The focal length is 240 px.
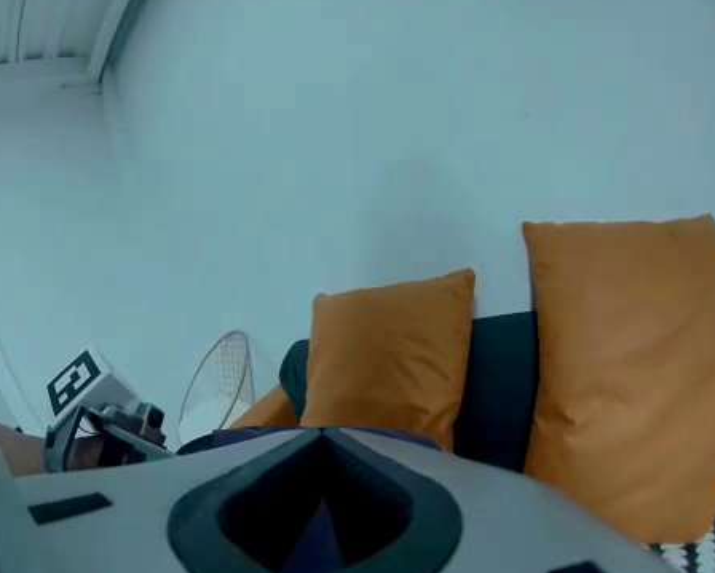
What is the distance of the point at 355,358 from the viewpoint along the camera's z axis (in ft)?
1.426

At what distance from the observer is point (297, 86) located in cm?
52.9

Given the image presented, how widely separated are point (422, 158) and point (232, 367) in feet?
3.506

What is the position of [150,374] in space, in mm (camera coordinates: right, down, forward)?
(-1113, 464, 971)

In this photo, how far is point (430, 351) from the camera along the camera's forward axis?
391 mm

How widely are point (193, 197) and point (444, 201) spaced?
86.7cm

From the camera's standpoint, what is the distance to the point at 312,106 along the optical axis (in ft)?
1.755

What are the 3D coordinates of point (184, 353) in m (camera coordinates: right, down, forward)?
(-0.952, 0.361, 1.094)

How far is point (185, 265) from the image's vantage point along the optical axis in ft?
2.946

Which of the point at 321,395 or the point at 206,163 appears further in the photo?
the point at 206,163

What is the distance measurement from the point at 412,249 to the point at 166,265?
3.667 feet

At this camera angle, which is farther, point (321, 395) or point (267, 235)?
point (267, 235)

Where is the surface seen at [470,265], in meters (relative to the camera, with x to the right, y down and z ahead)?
(0.240, -0.046, 0.504)

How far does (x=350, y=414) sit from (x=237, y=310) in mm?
655

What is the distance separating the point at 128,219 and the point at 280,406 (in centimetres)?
140.5

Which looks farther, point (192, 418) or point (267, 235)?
point (192, 418)

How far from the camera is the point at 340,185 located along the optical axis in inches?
22.61

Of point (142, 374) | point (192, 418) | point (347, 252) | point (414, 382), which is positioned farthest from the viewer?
point (142, 374)

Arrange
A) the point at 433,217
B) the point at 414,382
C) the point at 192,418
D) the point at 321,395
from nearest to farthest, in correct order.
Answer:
the point at 414,382 < the point at 321,395 < the point at 433,217 < the point at 192,418

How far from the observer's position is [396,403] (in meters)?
0.366

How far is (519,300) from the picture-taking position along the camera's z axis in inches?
18.69

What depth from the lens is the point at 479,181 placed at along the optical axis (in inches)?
17.67

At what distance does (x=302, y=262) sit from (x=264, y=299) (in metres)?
0.218
